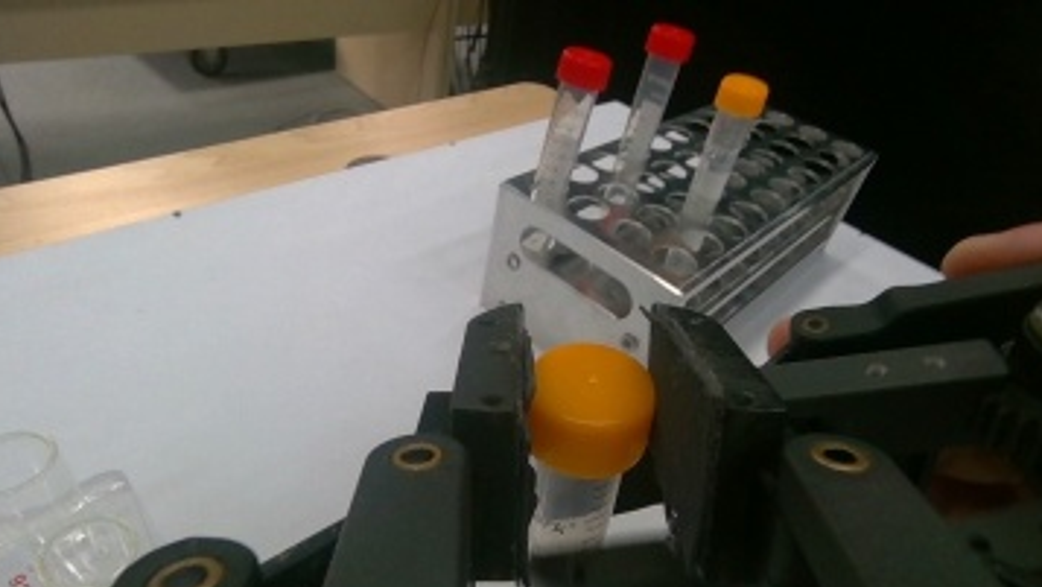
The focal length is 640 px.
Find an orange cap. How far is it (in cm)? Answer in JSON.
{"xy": [593, 404], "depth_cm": 8.6}
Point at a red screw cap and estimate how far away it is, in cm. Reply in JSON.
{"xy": [585, 65], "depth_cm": 25.5}
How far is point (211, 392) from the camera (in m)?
0.267
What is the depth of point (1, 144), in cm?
155.8
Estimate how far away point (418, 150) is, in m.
0.501
